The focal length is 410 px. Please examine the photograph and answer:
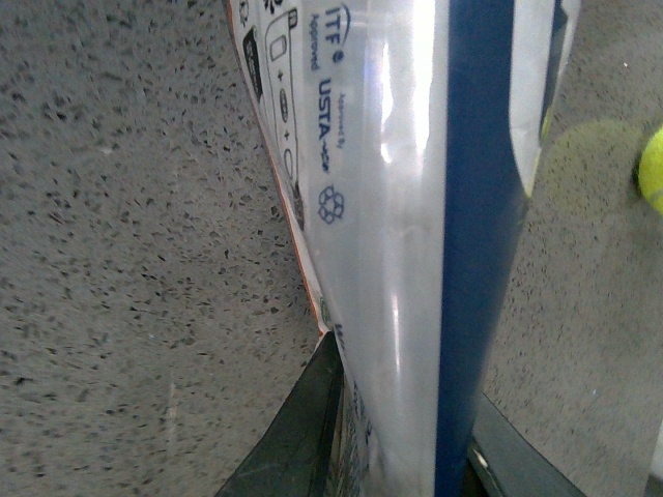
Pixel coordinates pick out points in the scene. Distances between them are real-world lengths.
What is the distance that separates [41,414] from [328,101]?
0.392ft

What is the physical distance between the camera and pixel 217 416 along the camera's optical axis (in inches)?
5.56

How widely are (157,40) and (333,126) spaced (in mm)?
85

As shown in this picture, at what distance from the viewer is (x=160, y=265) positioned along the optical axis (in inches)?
4.93

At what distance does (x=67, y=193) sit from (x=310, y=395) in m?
0.088

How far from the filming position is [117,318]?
12.2 centimetres

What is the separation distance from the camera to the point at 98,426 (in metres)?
0.123

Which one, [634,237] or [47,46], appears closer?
[47,46]

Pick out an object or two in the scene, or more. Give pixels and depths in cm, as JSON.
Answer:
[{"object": "can", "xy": [414, 260], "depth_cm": 5.5}]

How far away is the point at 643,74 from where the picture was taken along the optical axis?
0.830ft

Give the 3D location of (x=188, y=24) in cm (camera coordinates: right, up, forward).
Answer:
(-4.2, 6.7, 11.9)

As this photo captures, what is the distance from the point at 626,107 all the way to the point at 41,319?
0.310 m

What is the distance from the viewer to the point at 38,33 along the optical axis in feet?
0.339

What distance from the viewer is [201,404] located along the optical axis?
0.138 metres

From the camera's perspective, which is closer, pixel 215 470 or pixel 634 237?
pixel 215 470

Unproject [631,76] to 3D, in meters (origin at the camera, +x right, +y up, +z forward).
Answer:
(0.180, 0.107, 0.246)

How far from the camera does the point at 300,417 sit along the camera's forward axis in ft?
0.229

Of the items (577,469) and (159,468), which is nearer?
(159,468)
